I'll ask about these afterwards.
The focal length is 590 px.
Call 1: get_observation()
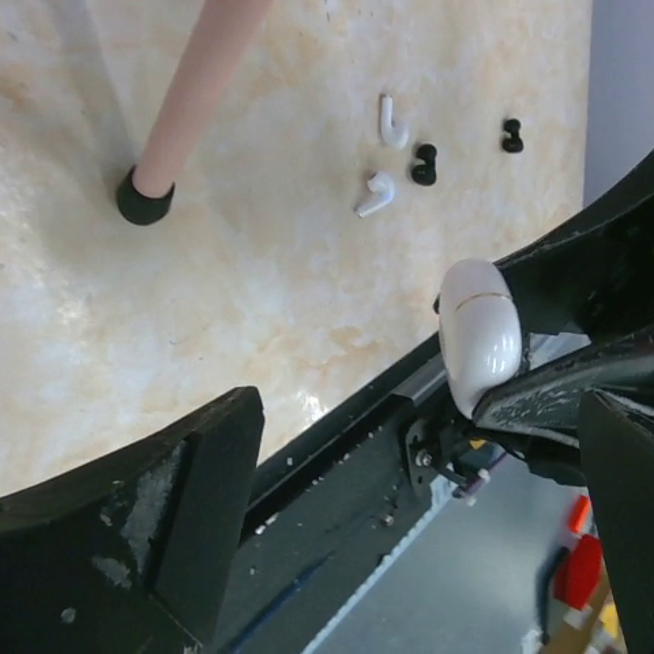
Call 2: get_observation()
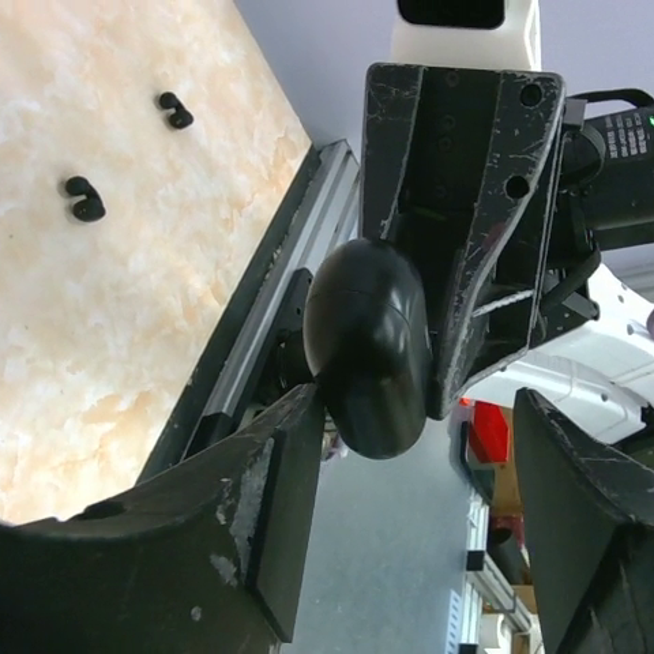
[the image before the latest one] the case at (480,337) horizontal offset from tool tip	2.0 centimeters right
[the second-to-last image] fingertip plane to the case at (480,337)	3.3 centimeters
